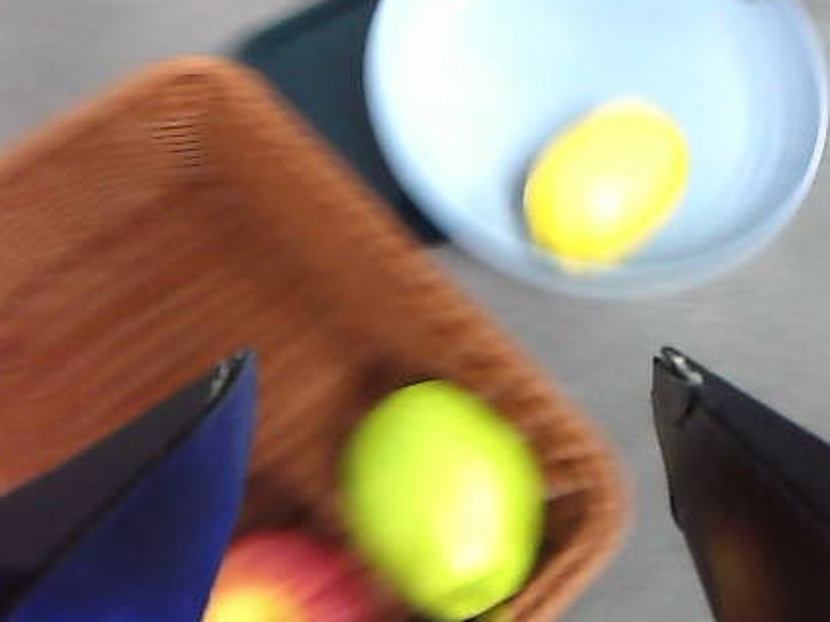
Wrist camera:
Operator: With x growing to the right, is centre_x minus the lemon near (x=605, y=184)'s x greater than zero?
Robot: No
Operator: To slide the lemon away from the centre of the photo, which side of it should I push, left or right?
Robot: Left
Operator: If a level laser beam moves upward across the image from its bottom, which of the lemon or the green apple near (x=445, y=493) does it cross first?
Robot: The green apple
